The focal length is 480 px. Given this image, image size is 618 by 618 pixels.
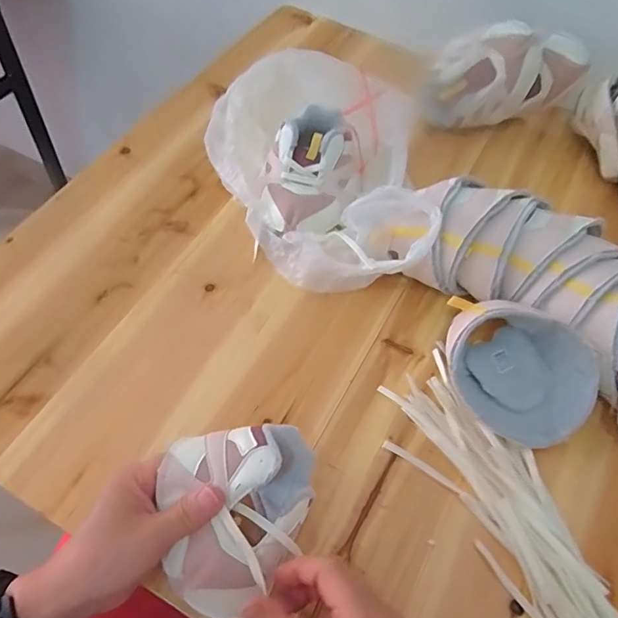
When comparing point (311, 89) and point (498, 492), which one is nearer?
point (498, 492)

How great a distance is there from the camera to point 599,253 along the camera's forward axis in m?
0.450

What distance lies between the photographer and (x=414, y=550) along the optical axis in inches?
14.10

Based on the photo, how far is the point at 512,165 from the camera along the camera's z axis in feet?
2.164

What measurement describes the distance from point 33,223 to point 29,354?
0.538 feet

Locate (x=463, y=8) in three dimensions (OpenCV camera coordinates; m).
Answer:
(0.431, -0.844, 1.501)

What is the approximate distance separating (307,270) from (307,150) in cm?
14.0

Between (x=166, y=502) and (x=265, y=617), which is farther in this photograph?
(x=166, y=502)

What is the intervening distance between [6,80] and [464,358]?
1.182 m

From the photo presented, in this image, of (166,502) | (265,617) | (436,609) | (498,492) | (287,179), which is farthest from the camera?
(287,179)

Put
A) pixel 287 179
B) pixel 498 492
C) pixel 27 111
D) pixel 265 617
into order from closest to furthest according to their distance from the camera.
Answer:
1. pixel 265 617
2. pixel 498 492
3. pixel 287 179
4. pixel 27 111

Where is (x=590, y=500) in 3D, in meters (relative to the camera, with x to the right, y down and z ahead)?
(0.234, 0.161, 0.404)

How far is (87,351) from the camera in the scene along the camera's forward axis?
0.430 meters

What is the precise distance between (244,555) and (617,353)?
34.5 cm

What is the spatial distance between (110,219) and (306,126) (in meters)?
0.232

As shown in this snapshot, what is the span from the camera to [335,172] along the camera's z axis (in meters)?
0.513

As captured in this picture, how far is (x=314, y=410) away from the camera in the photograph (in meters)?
0.423

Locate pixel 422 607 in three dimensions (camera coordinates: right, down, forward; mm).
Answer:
(83, 219, 337)

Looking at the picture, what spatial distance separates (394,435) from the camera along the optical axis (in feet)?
1.365

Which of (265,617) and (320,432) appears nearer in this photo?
(265,617)

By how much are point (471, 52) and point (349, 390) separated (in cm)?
46.1

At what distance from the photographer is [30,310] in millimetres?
449

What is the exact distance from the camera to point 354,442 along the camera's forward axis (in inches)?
16.14
